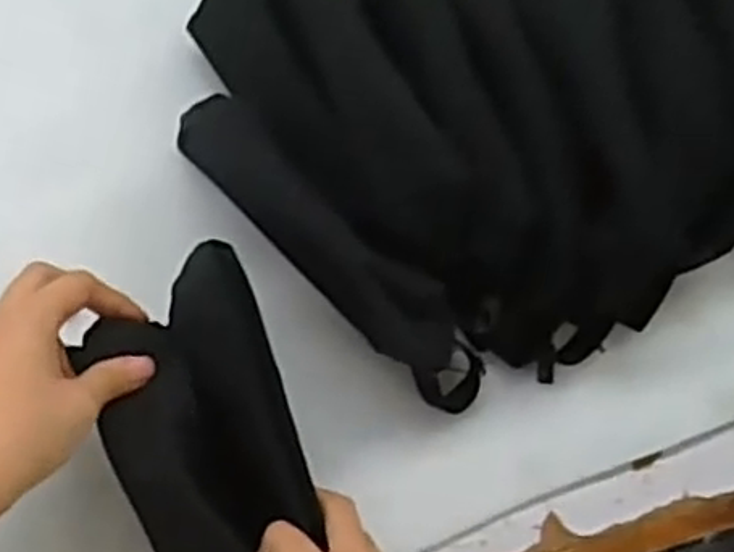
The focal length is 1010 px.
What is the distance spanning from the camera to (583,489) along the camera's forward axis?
0.600m

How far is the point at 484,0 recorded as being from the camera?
1.784 ft

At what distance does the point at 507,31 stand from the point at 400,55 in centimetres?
5.4

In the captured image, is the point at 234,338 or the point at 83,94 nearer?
the point at 234,338

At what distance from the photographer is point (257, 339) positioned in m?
0.477

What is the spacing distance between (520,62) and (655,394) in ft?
0.704

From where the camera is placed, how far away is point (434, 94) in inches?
21.00

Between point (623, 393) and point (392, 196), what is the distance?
19.6 cm

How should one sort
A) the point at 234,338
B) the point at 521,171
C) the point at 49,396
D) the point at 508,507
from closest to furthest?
1. the point at 49,396
2. the point at 234,338
3. the point at 521,171
4. the point at 508,507

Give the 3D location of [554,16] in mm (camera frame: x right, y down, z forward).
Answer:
(91, -127, 541)

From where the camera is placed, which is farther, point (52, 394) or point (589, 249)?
point (589, 249)

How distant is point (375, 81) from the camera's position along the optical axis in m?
0.527

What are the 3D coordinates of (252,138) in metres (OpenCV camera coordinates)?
(-0.060, -0.070, 0.534)

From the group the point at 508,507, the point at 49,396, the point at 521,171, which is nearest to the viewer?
the point at 49,396

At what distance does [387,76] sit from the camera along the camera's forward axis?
0.527 m

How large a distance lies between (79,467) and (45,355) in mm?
118

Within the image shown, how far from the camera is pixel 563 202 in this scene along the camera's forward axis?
1.720ft

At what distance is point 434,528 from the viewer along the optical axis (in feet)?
1.883

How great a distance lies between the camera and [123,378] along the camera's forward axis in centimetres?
47.0

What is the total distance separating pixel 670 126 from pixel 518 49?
86mm

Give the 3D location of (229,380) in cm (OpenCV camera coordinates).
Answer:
(-6.6, 5.0, 47.9)

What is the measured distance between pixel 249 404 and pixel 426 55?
0.655 feet

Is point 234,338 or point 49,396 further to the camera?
point 234,338
